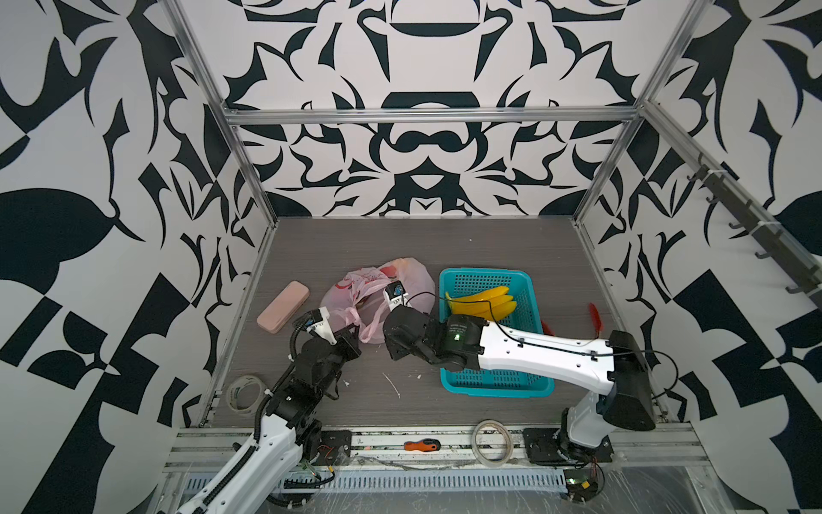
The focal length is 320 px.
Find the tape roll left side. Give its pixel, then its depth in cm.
(238, 382), 81.4 cm
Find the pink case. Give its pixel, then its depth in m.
(275, 316), 0.944 m
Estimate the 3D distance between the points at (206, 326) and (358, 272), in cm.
44.3
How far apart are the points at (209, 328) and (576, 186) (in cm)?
128.6
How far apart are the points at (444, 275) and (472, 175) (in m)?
0.406
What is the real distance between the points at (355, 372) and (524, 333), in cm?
54.4
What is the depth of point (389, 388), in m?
0.850
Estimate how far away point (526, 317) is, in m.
0.907
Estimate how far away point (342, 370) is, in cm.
73.3
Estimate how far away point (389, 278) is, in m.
0.949
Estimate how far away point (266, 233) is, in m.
1.266
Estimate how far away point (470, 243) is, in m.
1.193
